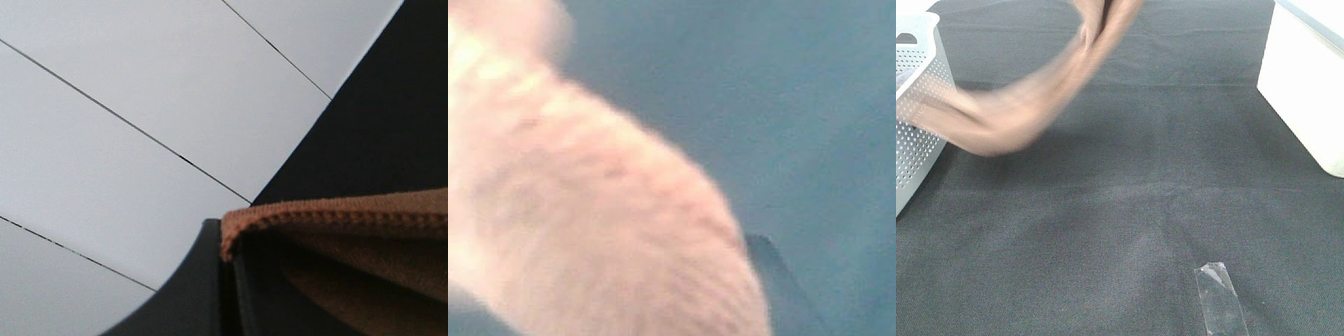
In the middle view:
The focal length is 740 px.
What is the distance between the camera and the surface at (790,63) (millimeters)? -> 560 millimeters
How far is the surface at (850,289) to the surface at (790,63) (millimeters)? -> 172 millimeters
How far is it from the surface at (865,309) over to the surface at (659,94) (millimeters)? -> 213 millimeters
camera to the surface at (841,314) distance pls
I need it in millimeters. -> 531 millimeters
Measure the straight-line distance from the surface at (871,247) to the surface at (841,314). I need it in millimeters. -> 53 millimeters
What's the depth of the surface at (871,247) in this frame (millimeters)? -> 543 millimeters
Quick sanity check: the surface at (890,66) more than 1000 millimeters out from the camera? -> No
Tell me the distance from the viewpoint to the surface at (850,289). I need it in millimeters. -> 535 millimeters
